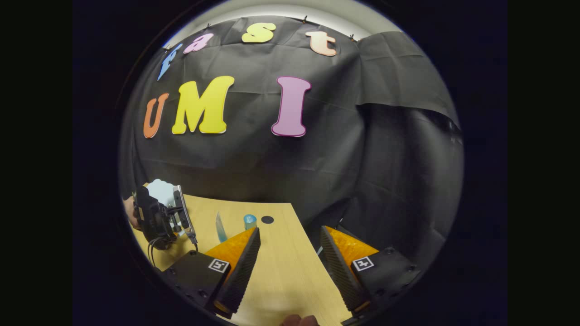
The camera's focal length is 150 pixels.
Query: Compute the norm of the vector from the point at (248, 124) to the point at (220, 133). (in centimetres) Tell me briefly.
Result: approx 14.0 centimeters
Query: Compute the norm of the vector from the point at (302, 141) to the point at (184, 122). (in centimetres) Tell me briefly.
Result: approx 62.1 centimeters
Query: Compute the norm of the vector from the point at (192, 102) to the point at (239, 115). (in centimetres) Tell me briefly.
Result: approx 29.5 centimeters
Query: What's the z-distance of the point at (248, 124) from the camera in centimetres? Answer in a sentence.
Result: I'd say 59.0 centimeters.
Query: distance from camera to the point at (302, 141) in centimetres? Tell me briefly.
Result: Roughly 67.1 centimeters.
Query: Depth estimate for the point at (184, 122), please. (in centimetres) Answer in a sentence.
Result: It's roughly 55.1 centimeters from the lens.
